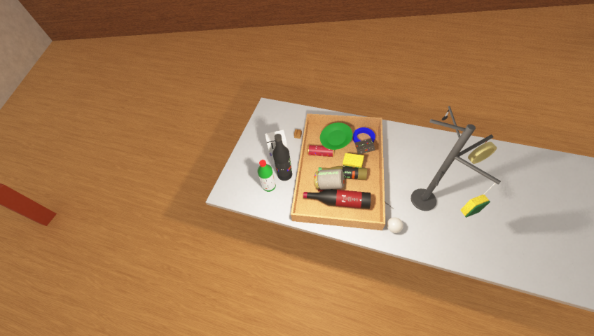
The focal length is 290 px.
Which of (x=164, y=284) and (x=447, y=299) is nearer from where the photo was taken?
(x=447, y=299)

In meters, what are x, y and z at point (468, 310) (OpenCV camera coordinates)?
(0.961, 0.800, 1.624)

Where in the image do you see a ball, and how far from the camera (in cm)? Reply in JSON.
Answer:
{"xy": [394, 225], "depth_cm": 121.4}

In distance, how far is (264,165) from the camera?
1258mm

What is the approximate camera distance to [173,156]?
2359 millimetres

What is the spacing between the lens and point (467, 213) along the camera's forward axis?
41.66 inches

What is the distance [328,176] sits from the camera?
1.277 meters

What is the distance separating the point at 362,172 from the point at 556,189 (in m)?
0.883

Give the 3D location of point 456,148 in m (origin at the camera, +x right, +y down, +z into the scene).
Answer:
(0.547, -0.066, 0.994)

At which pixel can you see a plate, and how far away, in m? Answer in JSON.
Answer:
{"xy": [336, 136], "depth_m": 1.504}

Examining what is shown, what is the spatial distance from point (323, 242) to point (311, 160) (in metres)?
0.664

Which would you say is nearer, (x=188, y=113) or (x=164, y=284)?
(x=164, y=284)

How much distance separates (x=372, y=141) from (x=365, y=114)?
3.602 ft

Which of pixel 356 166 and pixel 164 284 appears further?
pixel 164 284

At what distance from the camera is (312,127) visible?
161.7 cm

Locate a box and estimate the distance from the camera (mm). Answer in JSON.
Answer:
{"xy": [364, 146], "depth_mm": 1442}

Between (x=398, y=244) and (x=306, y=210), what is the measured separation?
42.3 centimetres

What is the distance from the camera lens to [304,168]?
1471 millimetres

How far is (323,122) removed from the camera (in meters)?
1.607

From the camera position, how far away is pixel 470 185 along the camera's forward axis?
1.364m
